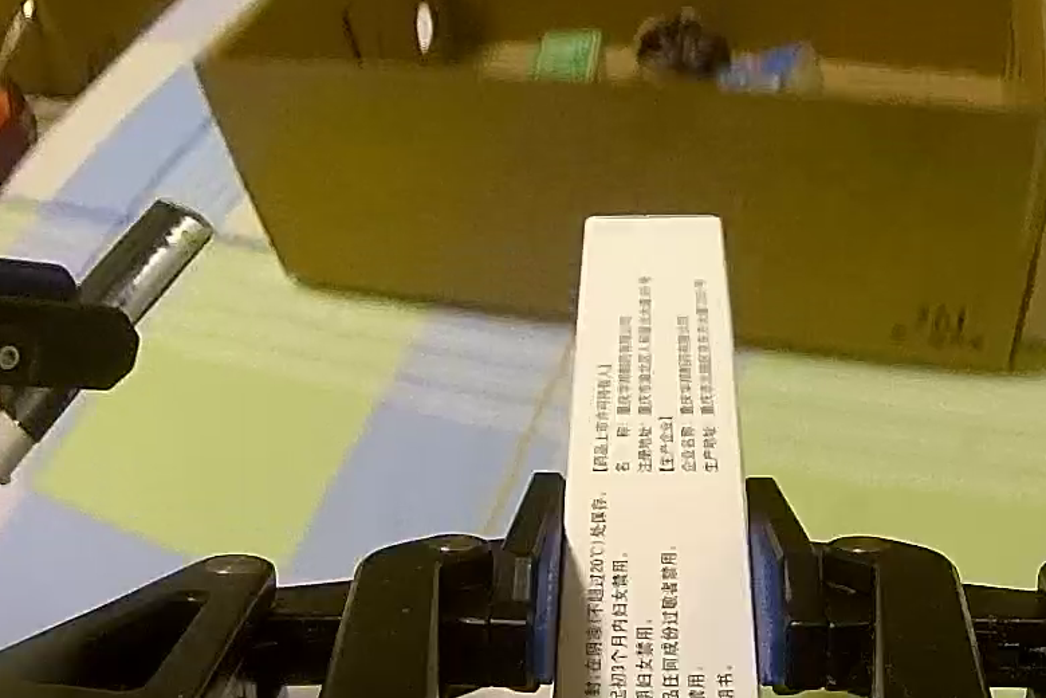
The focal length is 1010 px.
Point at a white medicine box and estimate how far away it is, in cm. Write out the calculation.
Position in the image: (655, 474)
Opposite edges: (566, 496), (746, 496)
Size in pixels = 746 − 566 = 180 px
True size ≈ 2.3 cm
Distance from the camera = focal length × true size / size in pixels = 1010 × 2.3 / 180 = 12.9 cm
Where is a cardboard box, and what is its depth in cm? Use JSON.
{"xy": [655, 191], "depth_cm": 35.8}
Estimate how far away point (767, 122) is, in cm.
32.3
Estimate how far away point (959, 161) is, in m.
0.315
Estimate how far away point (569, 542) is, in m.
0.121
